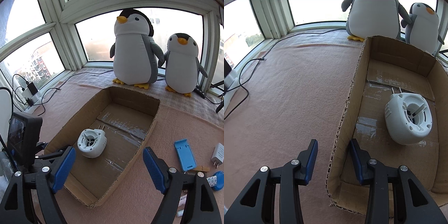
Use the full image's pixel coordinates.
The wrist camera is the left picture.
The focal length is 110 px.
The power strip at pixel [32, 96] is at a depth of 0.433 metres.
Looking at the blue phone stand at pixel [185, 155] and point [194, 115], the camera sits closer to the blue phone stand at pixel [185, 155].
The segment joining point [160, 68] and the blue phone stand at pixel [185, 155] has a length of 0.389 metres.
